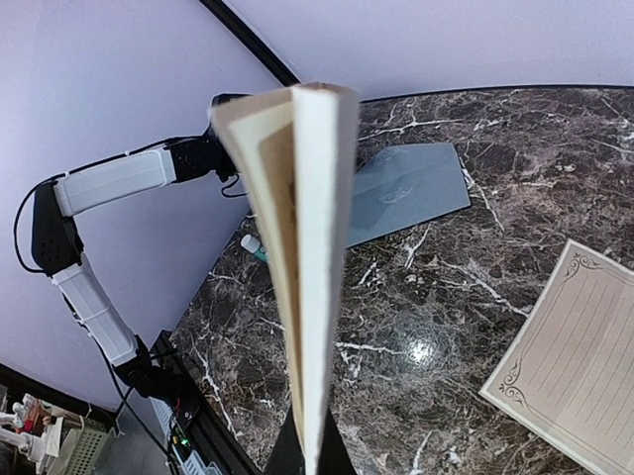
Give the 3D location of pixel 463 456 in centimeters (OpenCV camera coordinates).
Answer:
(15.0, 21.1, 25.8)

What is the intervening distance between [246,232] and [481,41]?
24.38 inches

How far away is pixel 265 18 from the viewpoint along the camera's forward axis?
0.690 meters

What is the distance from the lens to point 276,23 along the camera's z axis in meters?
0.690

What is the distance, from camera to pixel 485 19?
1.343 ft

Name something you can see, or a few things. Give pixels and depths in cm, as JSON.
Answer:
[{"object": "envelope", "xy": [406, 193], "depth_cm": 50.1}]

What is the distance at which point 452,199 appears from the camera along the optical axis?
1.438ft

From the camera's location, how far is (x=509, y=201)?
1.236ft

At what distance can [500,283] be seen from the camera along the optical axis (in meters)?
0.334

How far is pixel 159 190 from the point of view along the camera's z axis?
0.708 metres

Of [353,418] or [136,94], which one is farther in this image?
[136,94]

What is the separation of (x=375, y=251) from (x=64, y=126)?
0.663 metres

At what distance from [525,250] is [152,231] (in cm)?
70.8

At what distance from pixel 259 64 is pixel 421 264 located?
684mm

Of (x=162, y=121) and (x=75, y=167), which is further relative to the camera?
(x=162, y=121)

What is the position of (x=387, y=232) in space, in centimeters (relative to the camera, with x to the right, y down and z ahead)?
(11.7, -0.9, 48.6)

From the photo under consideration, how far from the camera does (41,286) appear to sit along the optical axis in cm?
58.0

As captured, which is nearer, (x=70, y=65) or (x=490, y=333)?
(x=490, y=333)
